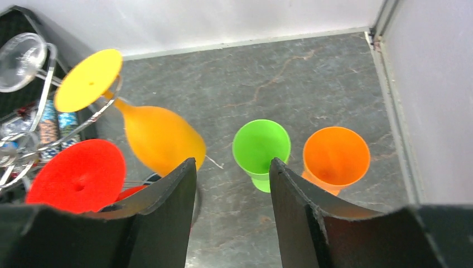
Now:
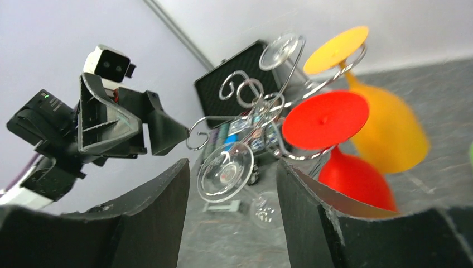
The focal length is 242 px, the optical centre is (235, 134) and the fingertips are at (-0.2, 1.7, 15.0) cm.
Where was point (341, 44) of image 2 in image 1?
[97, 70]
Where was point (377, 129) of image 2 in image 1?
[159, 149]
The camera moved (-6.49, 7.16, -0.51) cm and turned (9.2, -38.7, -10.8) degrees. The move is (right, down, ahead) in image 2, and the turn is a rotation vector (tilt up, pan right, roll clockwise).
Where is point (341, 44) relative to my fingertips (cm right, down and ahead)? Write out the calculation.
Match in image 1: (97, 70)
Lens distortion: small
Corrected for the turn = (97, 70) rotated by (-9.2, 38.7, 10.8) degrees = (283, 109)
Disparity in y = 109 - 44 = 65 px
Pixels from centre = 109 - 134 = -25 px
Depth = (focal length · move down - pixels from centre · move ahead) / disparity = (242 · 7.16 - (-25) · (-0.51)) / 65 = (1732.72 - 12.75) / 65 = 1719.97 / 65 = 26.5 cm
Right of the camera ≈ 11.8 cm
Down from the camera ≈ -9.9 cm
From the fingertips = (right, down, depth) - fingertips = (11.8, -9.9, 26.5) - (-0.2, 1.7, 15.0) = (12.0, -11.6, 11.5) cm
If I closed now, would that point be between the fingertips? no
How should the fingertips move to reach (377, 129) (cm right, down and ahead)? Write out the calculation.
Match in image 1: (159, 149)
Lens distortion: small
Corrected for the turn = (159, 149) rotated by (-9.2, 38.7, 10.8) degrees = (323, 192)
Disparity in y = 192 - 129 = 63 px
Pixels from centre = 192 - 134 = 58 px
Depth = (focal length · move down - pixels from centre · move ahead) / disparity = (242 · 7.16 - 58 · (-0.51)) / 63 = (1732.72 - (-29.58)) / 63 = 1762.3 / 63 = 28.0 cm
Right of the camera ≈ 16.7 cm
Down from the camera ≈ -0.6 cm
From the fingertips = (right, down, depth) - fingertips = (16.7, -0.6, 28.0) - (-0.2, 1.7, 15.0) = (16.9, -2.3, 13.0) cm
If I closed now, would that point be between the fingertips? no
